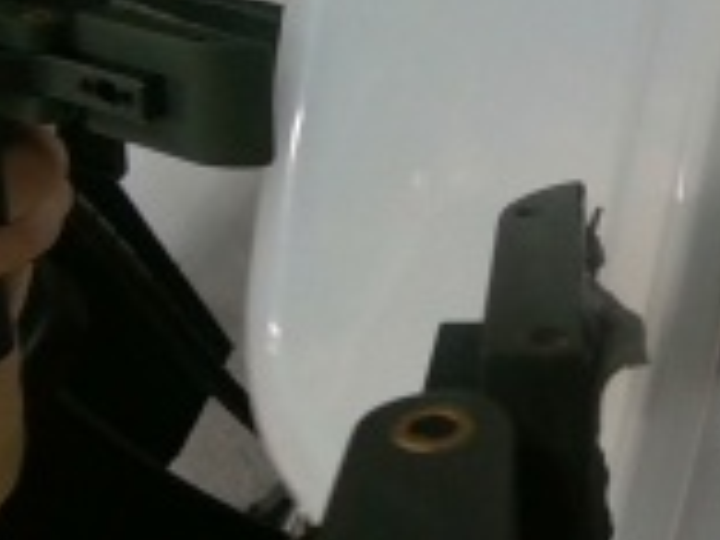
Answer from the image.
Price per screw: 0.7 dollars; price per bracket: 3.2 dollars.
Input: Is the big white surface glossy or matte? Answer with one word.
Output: Glossy
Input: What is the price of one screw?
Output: 0.7 dollars
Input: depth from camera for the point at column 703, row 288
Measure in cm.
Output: Looks like 9.6 centimeters.
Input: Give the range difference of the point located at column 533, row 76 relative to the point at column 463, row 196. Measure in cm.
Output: Around -2.6 centimeters, I think.
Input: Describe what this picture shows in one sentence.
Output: A close, blurry view shows dark gripper parts in front of a smooth white surface with a curved edge, with part of a hand at the left.
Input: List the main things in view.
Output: Dark gripper parts, a glossy white object, part of a hand
